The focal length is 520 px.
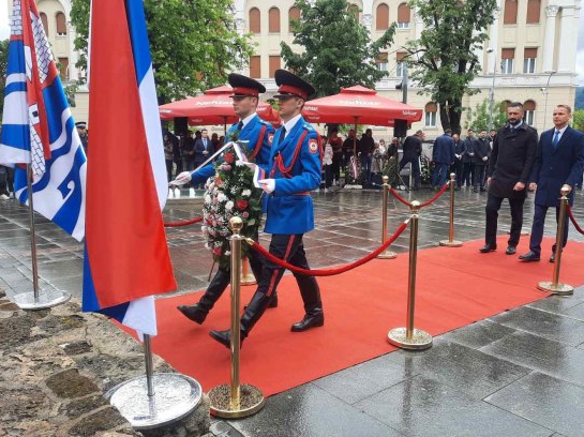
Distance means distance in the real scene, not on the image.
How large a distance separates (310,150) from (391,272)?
2.81 m

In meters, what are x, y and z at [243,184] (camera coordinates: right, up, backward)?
(-0.37, 0.26, -4.02)

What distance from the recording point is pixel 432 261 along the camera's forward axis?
6705 millimetres

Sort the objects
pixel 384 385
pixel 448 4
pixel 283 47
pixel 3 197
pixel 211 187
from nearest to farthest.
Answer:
pixel 384 385 → pixel 211 187 → pixel 3 197 → pixel 448 4 → pixel 283 47

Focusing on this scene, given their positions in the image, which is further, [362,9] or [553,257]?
[362,9]

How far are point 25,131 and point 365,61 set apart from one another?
21766mm

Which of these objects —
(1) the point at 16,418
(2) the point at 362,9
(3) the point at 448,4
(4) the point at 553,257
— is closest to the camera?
(1) the point at 16,418

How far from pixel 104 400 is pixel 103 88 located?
1483 mm

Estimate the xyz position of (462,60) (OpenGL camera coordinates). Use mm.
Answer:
(5939, 5509, -17808)

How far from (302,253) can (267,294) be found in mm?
601

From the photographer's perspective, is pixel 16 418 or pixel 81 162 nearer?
pixel 16 418

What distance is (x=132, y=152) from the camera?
8.13 ft

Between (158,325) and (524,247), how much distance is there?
18.4 ft

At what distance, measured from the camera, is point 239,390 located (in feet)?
10.1

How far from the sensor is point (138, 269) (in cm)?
252

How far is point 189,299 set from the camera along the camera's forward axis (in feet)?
16.6

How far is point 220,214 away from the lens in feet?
13.4

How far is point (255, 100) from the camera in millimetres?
4331

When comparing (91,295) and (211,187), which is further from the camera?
(211,187)

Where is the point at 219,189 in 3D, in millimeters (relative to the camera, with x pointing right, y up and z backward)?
(-578, 234, -4109)

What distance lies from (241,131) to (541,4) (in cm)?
4098

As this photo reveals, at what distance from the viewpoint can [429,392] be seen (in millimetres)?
3254

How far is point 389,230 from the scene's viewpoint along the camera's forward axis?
29.9ft
